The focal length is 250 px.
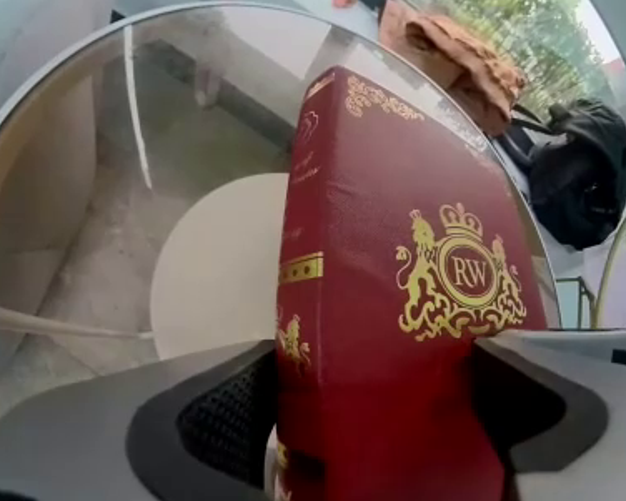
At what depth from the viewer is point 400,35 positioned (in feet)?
1.221

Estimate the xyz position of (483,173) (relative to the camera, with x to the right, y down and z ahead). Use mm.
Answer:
(91, -41, 110)

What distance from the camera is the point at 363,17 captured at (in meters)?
0.419

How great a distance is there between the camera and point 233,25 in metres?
0.195

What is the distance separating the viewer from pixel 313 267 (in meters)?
0.071

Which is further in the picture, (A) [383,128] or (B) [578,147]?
(B) [578,147]

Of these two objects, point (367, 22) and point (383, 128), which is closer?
point (383, 128)

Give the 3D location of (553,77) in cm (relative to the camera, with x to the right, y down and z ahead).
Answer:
(174.3, -130.1, 105.8)

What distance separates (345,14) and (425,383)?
61.8 centimetres

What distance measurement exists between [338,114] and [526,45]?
226.2cm

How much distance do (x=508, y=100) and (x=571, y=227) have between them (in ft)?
1.196

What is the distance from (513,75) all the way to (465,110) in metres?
0.176

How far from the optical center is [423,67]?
36.9 cm

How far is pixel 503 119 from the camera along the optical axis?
0.359 m

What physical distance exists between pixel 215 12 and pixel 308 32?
113 mm

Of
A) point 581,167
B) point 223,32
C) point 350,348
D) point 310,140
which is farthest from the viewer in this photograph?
point 581,167

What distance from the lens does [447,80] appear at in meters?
0.373

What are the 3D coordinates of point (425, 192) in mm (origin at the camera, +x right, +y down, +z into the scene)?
(45, -23, 93)

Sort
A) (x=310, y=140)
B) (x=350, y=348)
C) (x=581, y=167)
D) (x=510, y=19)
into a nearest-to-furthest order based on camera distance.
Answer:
(x=350, y=348) → (x=310, y=140) → (x=581, y=167) → (x=510, y=19)

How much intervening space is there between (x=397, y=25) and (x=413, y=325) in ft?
1.909

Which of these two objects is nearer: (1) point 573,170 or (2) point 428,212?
(2) point 428,212

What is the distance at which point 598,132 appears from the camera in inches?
10.20

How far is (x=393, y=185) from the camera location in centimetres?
8.9
